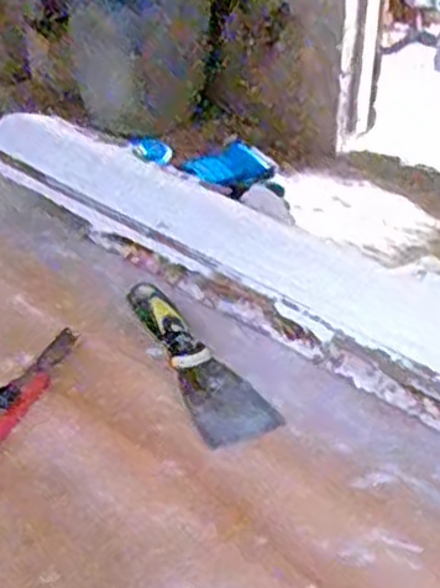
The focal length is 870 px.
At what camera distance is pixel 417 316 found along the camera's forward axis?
670mm

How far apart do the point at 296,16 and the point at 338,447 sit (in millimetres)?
2459

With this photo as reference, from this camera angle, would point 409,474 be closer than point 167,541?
No

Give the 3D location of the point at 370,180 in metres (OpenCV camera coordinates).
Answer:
(0.466, -0.346, 2.738)

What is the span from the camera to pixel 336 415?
61.0 centimetres

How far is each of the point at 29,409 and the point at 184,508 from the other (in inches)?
5.57

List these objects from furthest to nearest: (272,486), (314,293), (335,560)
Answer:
1. (314,293)
2. (272,486)
3. (335,560)

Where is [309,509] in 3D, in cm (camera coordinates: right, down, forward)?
(5.6, 13.5, 53.5)

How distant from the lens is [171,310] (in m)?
0.689

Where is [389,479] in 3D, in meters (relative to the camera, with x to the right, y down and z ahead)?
(0.111, 0.122, 0.560)

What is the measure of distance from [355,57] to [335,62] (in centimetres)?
6.5

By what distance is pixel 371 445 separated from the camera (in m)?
0.587

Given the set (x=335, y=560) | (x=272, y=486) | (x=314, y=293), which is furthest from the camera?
(x=314, y=293)

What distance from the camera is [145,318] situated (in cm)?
69.0

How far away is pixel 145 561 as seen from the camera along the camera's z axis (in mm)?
499

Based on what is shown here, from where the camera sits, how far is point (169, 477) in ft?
1.842

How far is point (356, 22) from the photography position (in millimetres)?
2695

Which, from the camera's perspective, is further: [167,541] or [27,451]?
[27,451]

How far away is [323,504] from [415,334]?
185mm

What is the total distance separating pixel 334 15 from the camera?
8.939 ft

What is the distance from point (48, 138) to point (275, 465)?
1.595ft

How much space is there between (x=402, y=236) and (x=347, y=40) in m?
0.648

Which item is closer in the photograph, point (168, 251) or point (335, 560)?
point (335, 560)
